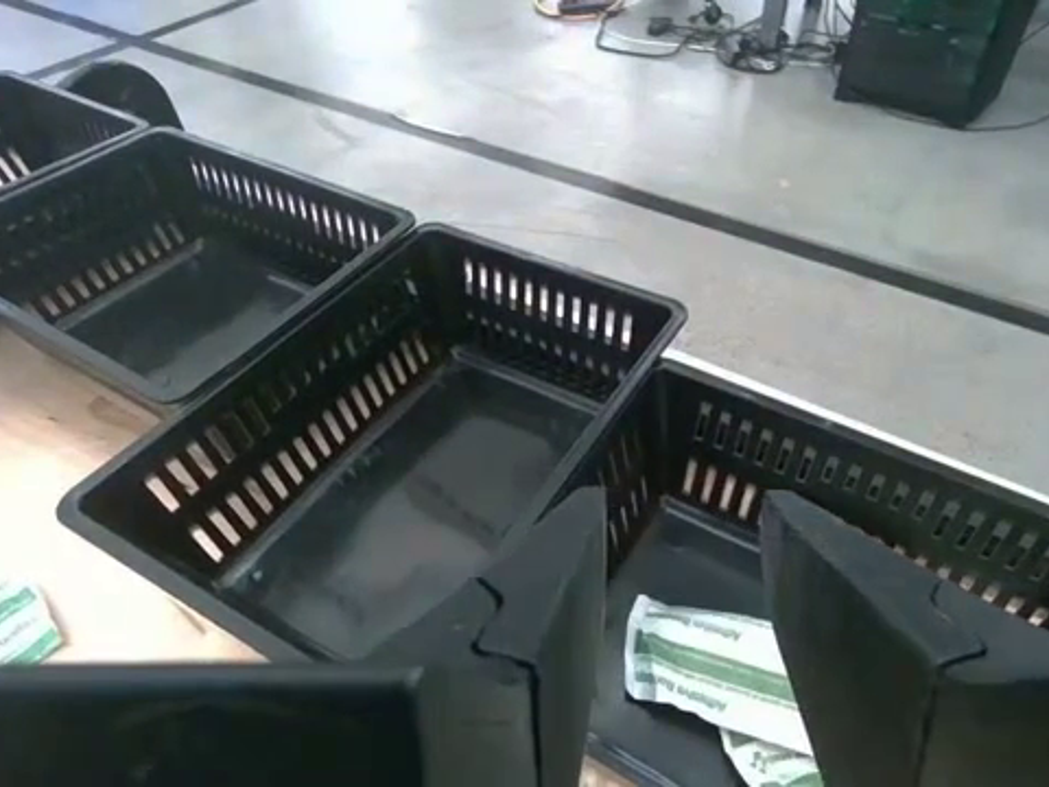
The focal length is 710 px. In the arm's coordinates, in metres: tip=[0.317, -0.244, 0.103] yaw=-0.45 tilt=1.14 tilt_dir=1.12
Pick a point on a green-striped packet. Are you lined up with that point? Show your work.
Green-striped packet: pixel (1, 630)
Where the gripper would land if lowered straight down: (654, 765)
Offset right in the image ≈ -0.198 m
Offset up in the image ≈ 0.034 m
Image right, in the arm's axes = (cos(yaw), sin(yaw)) = (cos(-0.45), sin(-0.45)) = (0.900, -0.435)
Image up, in the arm's axes = (-sin(yaw), cos(yaw)) = (0.435, 0.900)
Move = offset right × image right + offset up × image up = -0.198 × (0.900, -0.435) + 0.034 × (0.435, 0.900) = (-0.163, 0.117) m
Goal = tip + move = (0.317, -0.244) + (-0.163, 0.117) = (0.154, -0.127) m
Length of the move = √((-0.163)² + 0.117²) = 0.201 m
Lined up (within 0.02 m)? 0.201 ≥ 0.02, so no
